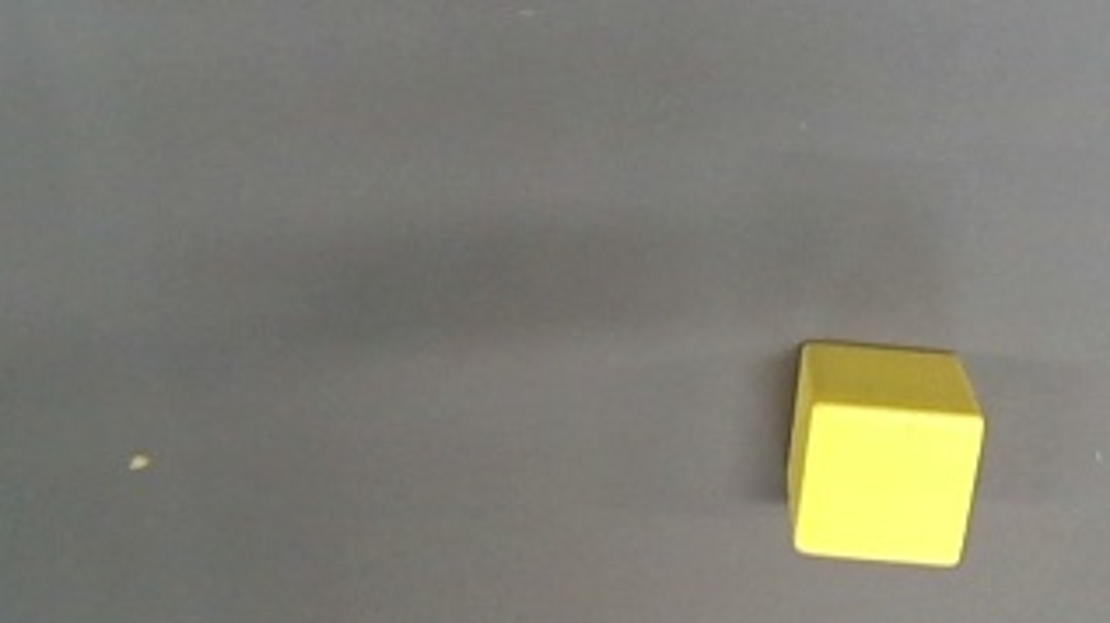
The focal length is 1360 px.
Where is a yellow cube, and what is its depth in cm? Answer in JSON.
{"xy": [887, 428], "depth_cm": 38.2}
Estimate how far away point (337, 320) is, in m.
0.42
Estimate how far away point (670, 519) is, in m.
0.44
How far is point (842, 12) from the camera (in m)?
0.39
